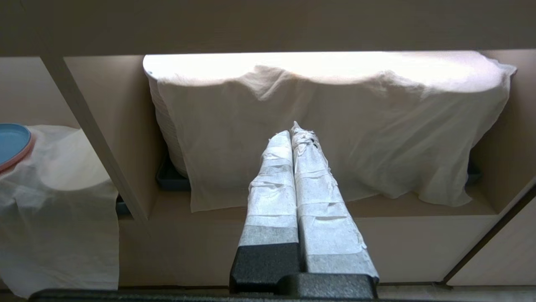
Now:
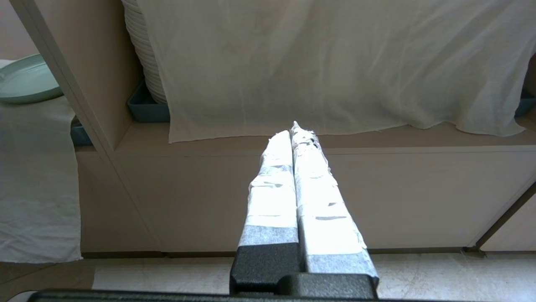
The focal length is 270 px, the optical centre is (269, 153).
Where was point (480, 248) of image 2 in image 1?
[447, 283]
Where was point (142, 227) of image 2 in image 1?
[165, 269]
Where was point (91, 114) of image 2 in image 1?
[133, 198]
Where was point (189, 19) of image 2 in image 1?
[209, 126]
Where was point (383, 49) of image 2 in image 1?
[358, 144]
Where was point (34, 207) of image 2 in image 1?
[83, 260]
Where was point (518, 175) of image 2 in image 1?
[470, 232]
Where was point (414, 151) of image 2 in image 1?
[384, 219]
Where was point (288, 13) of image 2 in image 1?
[284, 121]
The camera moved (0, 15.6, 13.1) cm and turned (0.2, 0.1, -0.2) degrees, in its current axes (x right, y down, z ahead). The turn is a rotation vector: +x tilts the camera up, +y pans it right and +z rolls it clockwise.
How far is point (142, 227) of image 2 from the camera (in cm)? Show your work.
Same point in image 1: (165, 269)
Lens distortion: small
Corrected for the turn = (165, 269) rotated by (-0.2, -0.1, 0.2) degrees = (164, 270)
Parallax in y = 270 - 227 = 43 px
Pixels from centre = 270 - 153 = 117 px
Depth = (focal length · move down - pixels from centre · move ahead) / parallax = (270 · 15.6 - 117 · 13.1) / 43 = (4212 - 1532.7) / 43 = 2679.3 / 43 = 62.3 cm
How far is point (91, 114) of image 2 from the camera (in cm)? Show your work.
Same point in image 1: (133, 198)
Lens distortion: small
Corrected for the turn = (133, 198) rotated by (-0.2, -0.1, 0.2) degrees = (132, 199)
Parallax in y = 199 - 114 = 85 px
Pixels from centre = 199 - 153 = 46 px
Depth = (focal length · move down - pixels from centre · move ahead) / parallax = (270 · 15.6 - 46 · 13.1) / 85 = (4212 - 602.6) / 85 = 3609.4 / 85 = 42.5 cm
